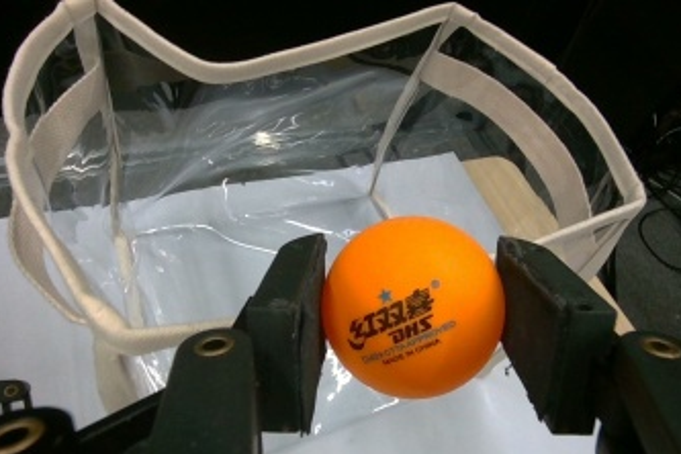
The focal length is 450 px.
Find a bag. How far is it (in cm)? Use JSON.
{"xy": [189, 158], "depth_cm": 33.8}
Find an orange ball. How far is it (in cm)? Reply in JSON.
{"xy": [412, 307], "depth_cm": 7.2}
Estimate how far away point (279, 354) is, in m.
0.070
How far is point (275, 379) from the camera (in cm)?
7.1
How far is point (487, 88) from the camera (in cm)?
30.5
